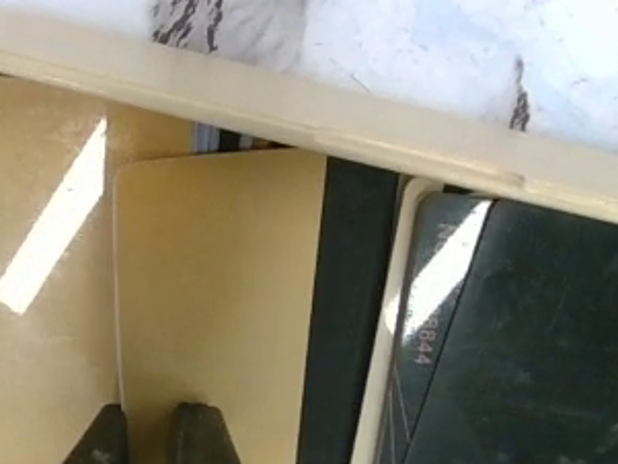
Where along the depth axis is point (319,11), counting from the camera?
I'd estimate 14.6cm.
Find the real distance, not the image one, between point (196,436) and point (233,124).
Best guess: 4.5cm.
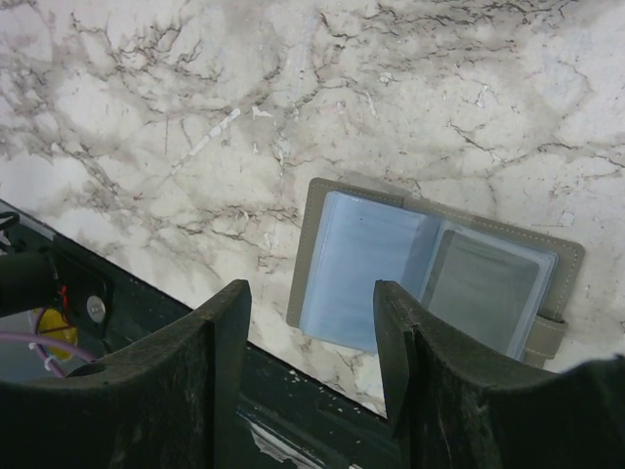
Where along the depth axis is point (470,444), counting from the camera?
I'd estimate 5.6cm.
Find the real distance, not the image one, between point (28,75) and point (75,364).
Best guess: 31.9cm.
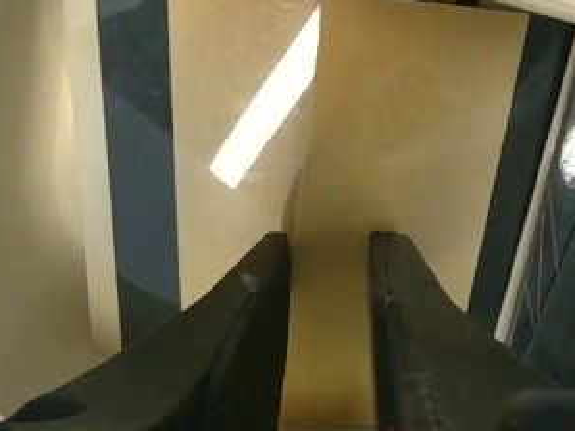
Where along the depth axis is point (129,335), counting from the camera?
I'd estimate 16.8cm.
Find the real distance, not the image one, between point (420,156) and point (397,245).
Best guess: 1.5cm.
